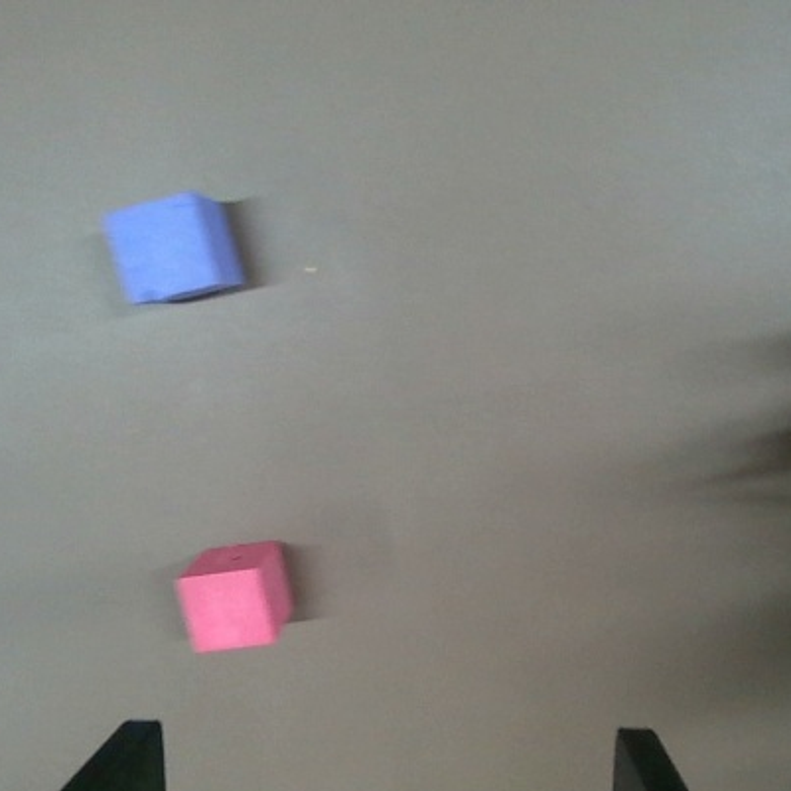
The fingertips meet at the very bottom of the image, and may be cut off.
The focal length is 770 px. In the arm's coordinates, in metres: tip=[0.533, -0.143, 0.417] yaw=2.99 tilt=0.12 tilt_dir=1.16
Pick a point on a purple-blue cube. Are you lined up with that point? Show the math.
Purple-blue cube: at (172, 249)
Going straight down, the gripper lands at: (441, 450)
Offset right in the image ~ -0.167 m
Offset up in the image ~ 0.143 m
Image right, in the arm's axes = (cos(yaw), sin(yaw)) = (cos(2.99), sin(2.99)) = (-0.989, 0.151)
Image up, in the arm's axes = (-sin(yaw), cos(yaw)) = (-0.151, -0.989)
Move = offset right * image right + offset up * image up = -0.167 * (-0.989, 0.151) + 0.143 * (-0.151, -0.989) = (0.144, -0.167) m
Goal = tip + move = (0.533, -0.143) + (0.144, -0.167) = (0.677, -0.310) m
Distance to move = sqrt(0.144**2 + (-0.167)**2) = 0.221 m
Lined up (within 0.02 m)? 0.221 >= 0.02, so no
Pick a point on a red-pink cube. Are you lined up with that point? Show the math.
Red-pink cube: at (233, 596)
Going straight down, the gripper lands at: (441, 450)
Offset right in the image ~ -0.148 m
Offset up in the image ~ -0.093 m
Image right, in the arm's axes = (cos(yaw), sin(yaw)) = (cos(2.99), sin(2.99)) = (-0.989, 0.151)
Image up, in the arm's axes = (-sin(yaw), cos(yaw)) = (-0.151, -0.989)
Move = offset right * image right + offset up * image up = -0.148 * (-0.989, 0.151) + (-0.093) * (-0.151, -0.989) = (0.160, 0.070) m
Goal = tip + move = (0.533, -0.143) + (0.160, 0.070) = (0.693, -0.073) m
Distance to move = sqrt(0.160**2 + 0.070**2) = 0.175 m
Lined up (within 0.02 m)? 0.175 >= 0.02, so no
